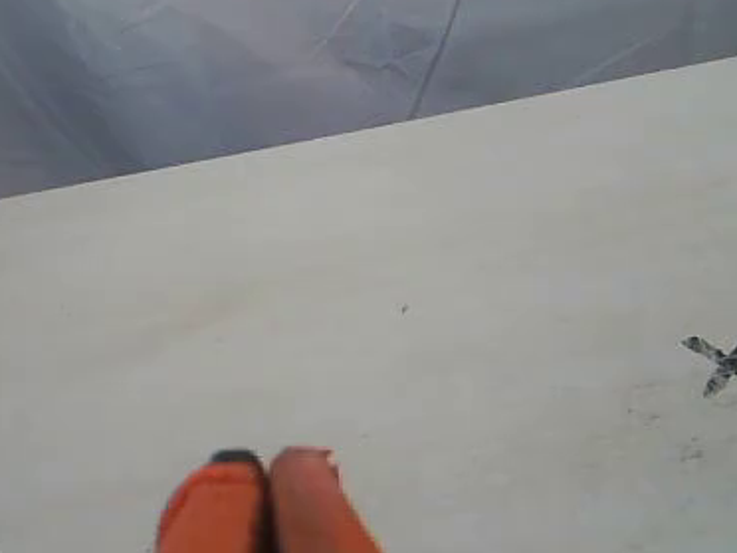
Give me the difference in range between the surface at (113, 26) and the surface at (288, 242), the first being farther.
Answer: By about 21.3 centimetres.
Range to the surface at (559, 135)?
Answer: About 65.4 centimetres from the camera.
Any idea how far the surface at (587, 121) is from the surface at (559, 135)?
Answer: It comes to 2.6 centimetres.
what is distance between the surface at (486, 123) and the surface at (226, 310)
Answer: approx 26.2 centimetres
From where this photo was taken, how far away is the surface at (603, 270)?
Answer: 50.8 centimetres, roughly.
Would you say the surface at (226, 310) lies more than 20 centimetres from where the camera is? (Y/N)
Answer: Y
